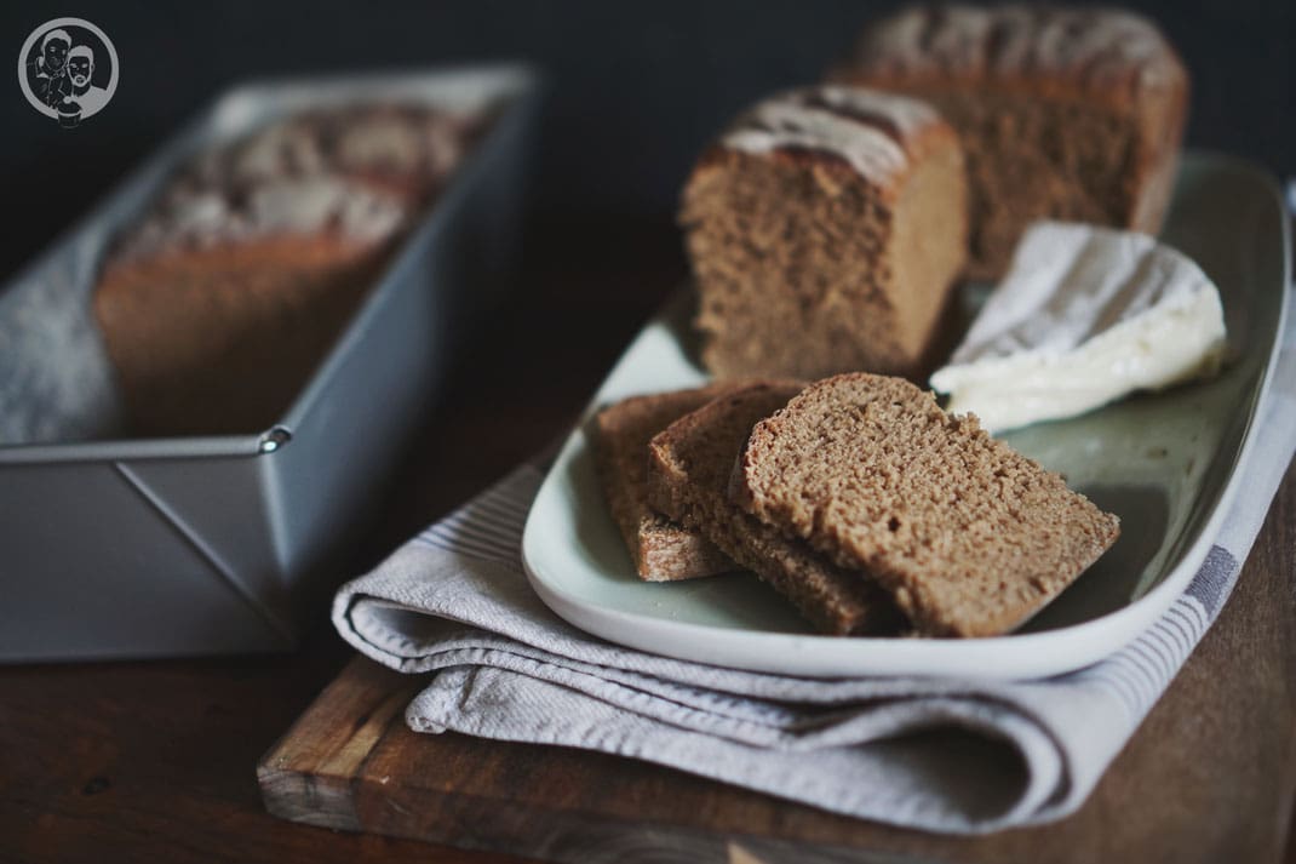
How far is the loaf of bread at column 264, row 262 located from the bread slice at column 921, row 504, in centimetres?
29.4 centimetres
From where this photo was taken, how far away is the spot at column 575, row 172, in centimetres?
92.8 centimetres
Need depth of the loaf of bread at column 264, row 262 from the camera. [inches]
26.6 inches
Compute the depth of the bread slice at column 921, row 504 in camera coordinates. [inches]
19.1 inches
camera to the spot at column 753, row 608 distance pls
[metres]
0.496 metres
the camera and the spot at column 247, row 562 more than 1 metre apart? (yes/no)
No
